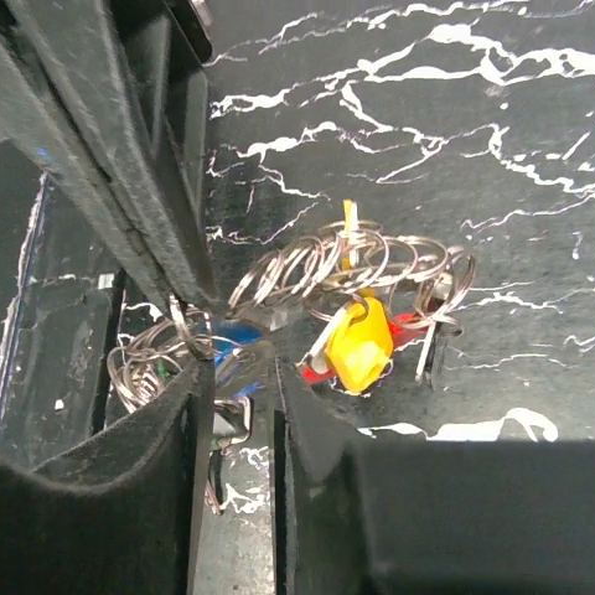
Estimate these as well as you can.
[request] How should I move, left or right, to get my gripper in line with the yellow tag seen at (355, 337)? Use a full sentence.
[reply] From the hand's current position, the yellow tag seen at (355, 337) is to the right.
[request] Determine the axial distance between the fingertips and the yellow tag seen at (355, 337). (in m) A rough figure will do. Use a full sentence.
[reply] In the gripper's forward direction, the gap from the tips to the yellow tag seen at (355, 337) measures 0.01 meters.
